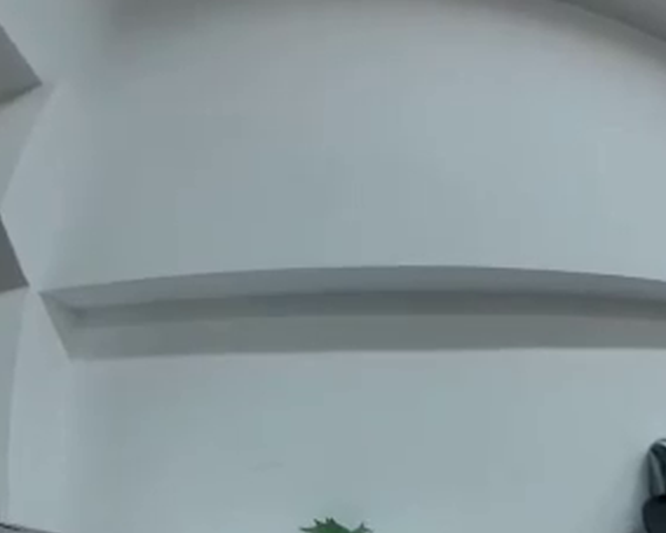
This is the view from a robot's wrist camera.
Input: how far away is pixel (x=390, y=339) from the camera in this shot
Report lengths in cm. A rough figure will do.
Output: 88
Input: Estimate the distance between the camera and pixel (x=596, y=315). Report lengths in cm. A rough figure will do.
Output: 91
Input: What distance is pixel (x=148, y=372) from the camera at? Report lengths in cm. A rough figure will do.
Output: 85
